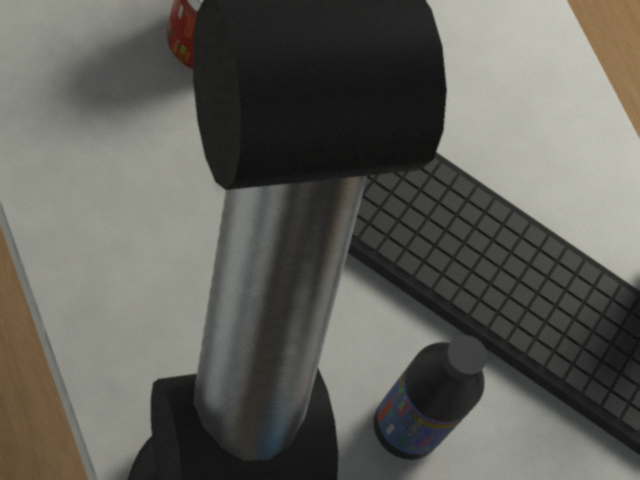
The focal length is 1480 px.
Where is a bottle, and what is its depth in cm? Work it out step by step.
Pixel: (431, 397)
Opposite edges: (404, 372), (462, 419)
Size in pixels = √((462 − 404)² + (419 − 372)²) = 75 px
True size ≈ 5.6 cm
Distance from the camera = focal length × true size ÷ size in pixels = 1480 × 5.6 ÷ 75 = 110.5 cm
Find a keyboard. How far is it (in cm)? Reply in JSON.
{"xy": [508, 287], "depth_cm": 126.3}
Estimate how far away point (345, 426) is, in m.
1.193
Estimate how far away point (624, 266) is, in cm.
131.9
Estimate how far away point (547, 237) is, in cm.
129.8
